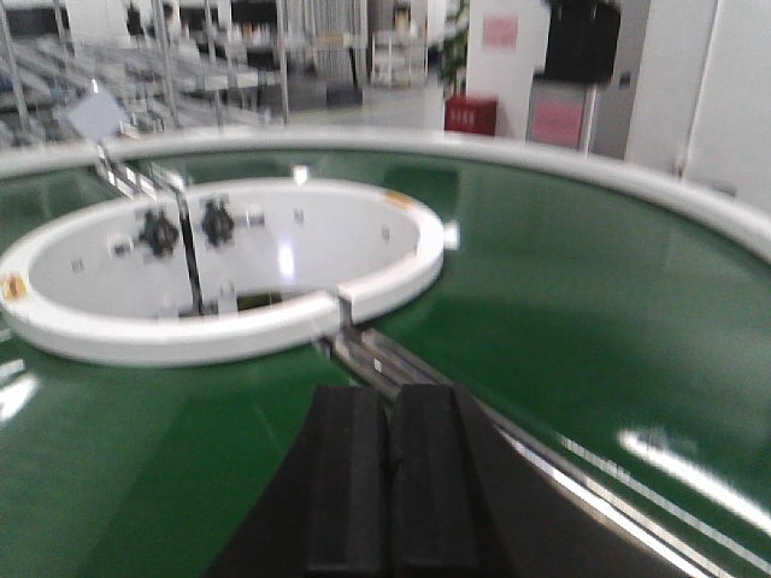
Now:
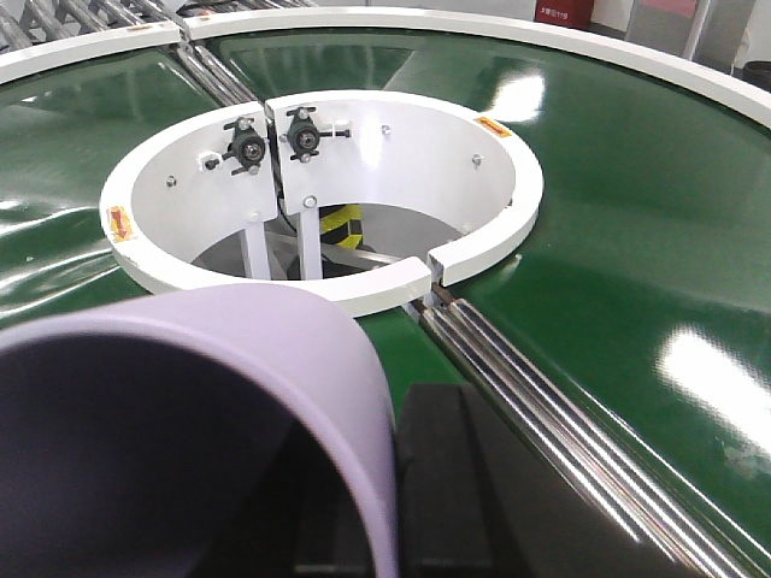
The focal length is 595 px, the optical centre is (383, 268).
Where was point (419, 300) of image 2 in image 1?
[330, 336]
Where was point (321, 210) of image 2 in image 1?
[240, 299]
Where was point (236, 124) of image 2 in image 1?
[148, 214]
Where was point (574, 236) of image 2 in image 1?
[479, 280]
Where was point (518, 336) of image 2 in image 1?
[429, 357]
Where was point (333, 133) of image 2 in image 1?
[247, 221]
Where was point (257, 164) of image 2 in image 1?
[169, 248]
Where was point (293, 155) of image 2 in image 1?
[207, 242]
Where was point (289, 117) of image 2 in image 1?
[203, 208]
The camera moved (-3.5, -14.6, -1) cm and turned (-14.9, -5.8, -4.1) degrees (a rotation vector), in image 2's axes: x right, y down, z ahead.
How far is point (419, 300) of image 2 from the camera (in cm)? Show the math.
In image 1: (330, 336)
Lens distortion: small
Without the rotation = (330, 336) rotated by (14.9, 5.8, 4.1) degrees = (391, 179)
Parallax in y = 179 - 300 = -121 px
Pixels from centre = 179 - 268 = -89 px
Depth = (focal length · move down - pixels from centre · move ahead) / parallax = (595 · (-14.6) - (-89) · (-1)) / (-121) = (-8687 - 89) / (-121) = -8776 / (-121) = 72.5 cm
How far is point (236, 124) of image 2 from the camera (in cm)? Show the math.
In image 1: (148, 214)
Lens distortion: small
Without the rotation = (148, 214) rotated by (14.9, 5.8, 4.1) degrees = (213, 40)
Parallax in y = 40 - 124 = -84 px
Pixels from centre = 40 - 268 = -228 px
Depth = (focal length · move down - pixels from centre · move ahead) / parallax = (595 · (-14.6) - (-228) · (-1)) / (-84) = (-8687 - 228) / (-84) = -8915 / (-84) = 106.1 cm
